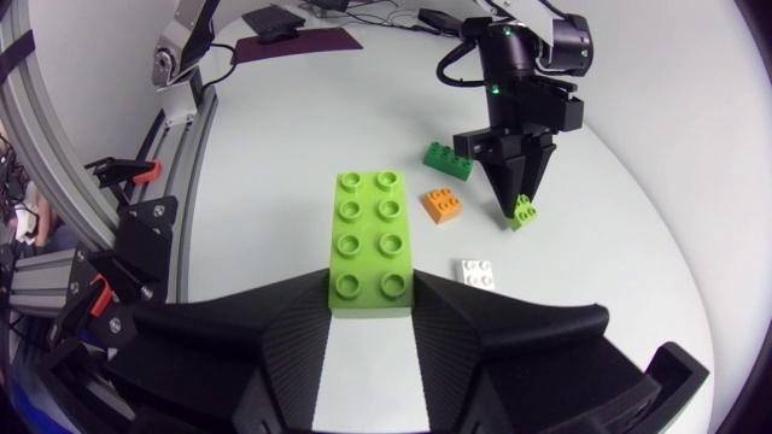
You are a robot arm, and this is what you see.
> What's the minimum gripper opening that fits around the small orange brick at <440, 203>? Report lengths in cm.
3.5
